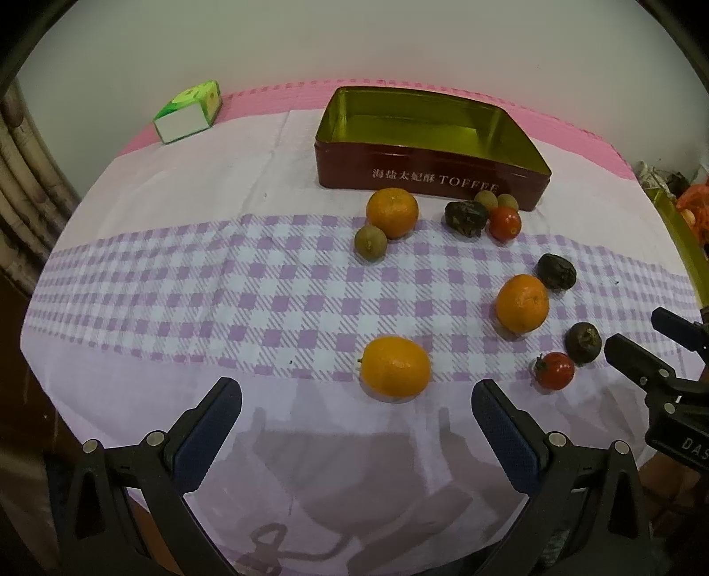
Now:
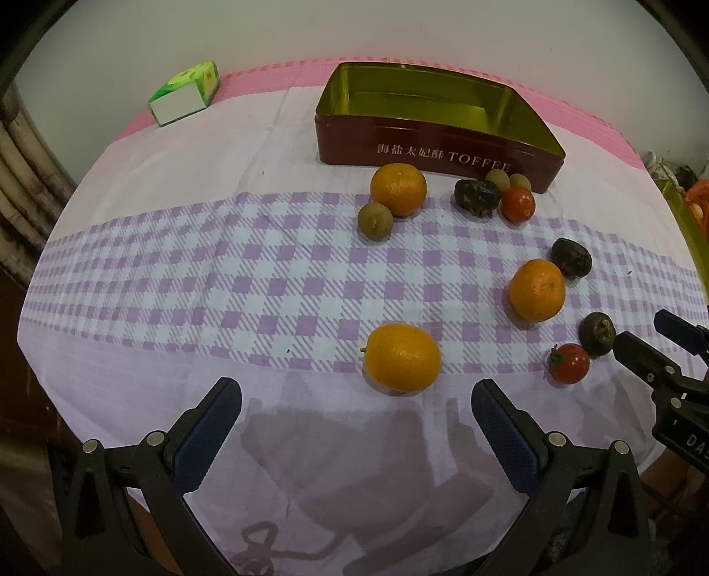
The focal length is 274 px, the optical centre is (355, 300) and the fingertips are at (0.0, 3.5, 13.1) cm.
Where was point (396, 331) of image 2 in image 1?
[389, 343]
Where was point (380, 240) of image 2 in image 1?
[375, 260]
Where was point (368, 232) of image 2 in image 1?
[364, 253]
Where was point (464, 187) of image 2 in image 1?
[453, 209]
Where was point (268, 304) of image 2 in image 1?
[272, 319]
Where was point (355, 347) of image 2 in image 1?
[352, 358]
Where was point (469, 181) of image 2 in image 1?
[458, 203]
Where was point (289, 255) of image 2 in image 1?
[291, 274]
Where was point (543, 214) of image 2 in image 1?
[529, 231]
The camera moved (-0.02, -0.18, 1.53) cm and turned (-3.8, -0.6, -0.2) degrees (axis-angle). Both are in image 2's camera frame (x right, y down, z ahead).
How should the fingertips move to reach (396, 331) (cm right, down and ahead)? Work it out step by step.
Match in image 1: (389, 343)
Lens distortion: small
Without the rotation = (389, 343) rotated by (3.8, 0.6, 0.2) degrees = (392, 325)
Parallax in y = 325 - 331 = -6 px, too small to triangulate
Depth by eye ≈ 13.4 cm
Right of the camera = (x - centre x) * depth / focal length = (396 - 355) * 13.4 / 274 = 2.0 cm
Down from the camera = (y - centre y) * depth / focal length = (331 - 300) * 13.4 / 274 = 1.5 cm
From the fingertips = (right, down, depth) - fingertips = (2.0, 1.5, 13.4) - (0.0, 3.5, 13.1) = (2.0, -2.0, 0.3) cm
Between the fingers? maybe
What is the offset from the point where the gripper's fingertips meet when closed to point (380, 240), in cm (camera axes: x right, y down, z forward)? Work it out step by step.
Match in image 1: (375, 260)
Lens distortion: small
Without the rotation = (375, 260) rotated by (3.8, 0.6, 0.2) degrees = (378, 241)
Parallax in x = 378 - 380 = -2 px, too small to triangulate
Depth by eye ≈ 18.8 cm
Right of the camera = (x - centre x) * depth / focal length = (380 - 355) * 18.8 / 274 = 1.7 cm
Down from the camera = (y - centre y) * depth / focal length = (240 - 300) * 18.8 / 274 = -4.1 cm
From the fingertips = (right, down, depth) - fingertips = (1.7, -4.1, 18.8) - (0.0, 3.5, 13.1) = (1.7, -7.6, 5.7) cm
Between the fingers? no
